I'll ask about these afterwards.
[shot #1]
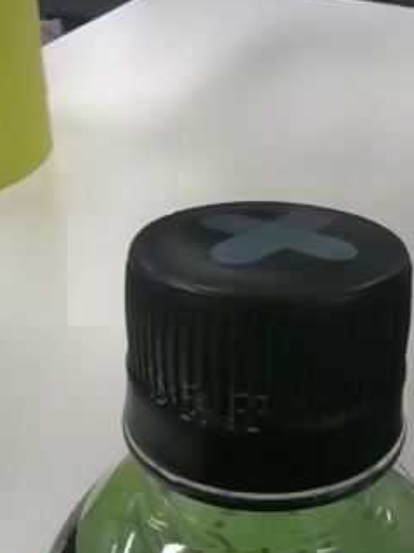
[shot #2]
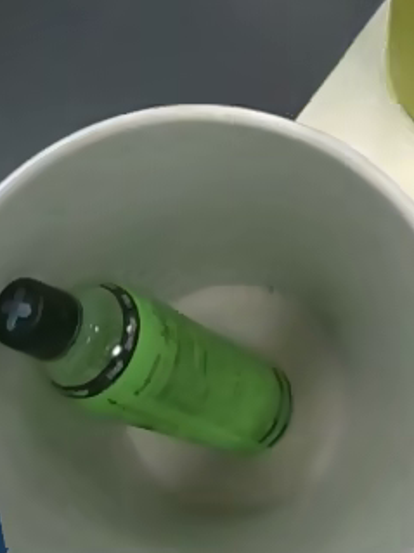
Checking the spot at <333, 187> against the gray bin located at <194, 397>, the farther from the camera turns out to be the gray bin located at <194, 397>.
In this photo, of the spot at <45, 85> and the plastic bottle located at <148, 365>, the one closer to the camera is the plastic bottle located at <148, 365>.
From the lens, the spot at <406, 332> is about 29.0 centimetres away.
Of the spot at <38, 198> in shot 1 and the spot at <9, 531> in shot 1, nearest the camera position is the spot at <9, 531> in shot 1.
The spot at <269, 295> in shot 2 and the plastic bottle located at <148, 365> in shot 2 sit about 19.5 centimetres from each other.
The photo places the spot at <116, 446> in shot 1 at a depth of 34.1 centimetres.
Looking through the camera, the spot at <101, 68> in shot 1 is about 73.0 centimetres away.
